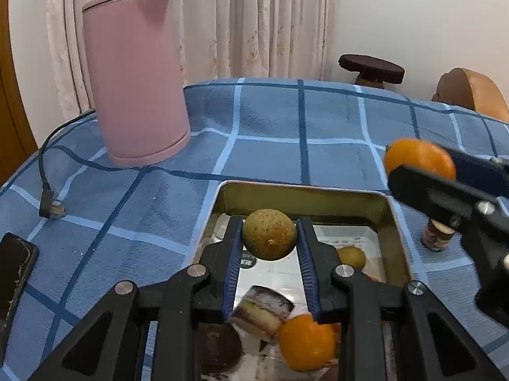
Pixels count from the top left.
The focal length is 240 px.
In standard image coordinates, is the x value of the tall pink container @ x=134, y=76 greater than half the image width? no
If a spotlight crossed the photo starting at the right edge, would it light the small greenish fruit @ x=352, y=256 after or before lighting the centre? before
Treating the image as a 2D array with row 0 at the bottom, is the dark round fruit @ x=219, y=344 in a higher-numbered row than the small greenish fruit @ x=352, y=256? no
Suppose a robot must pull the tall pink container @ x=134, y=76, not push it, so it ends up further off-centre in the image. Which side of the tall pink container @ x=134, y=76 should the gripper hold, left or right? left
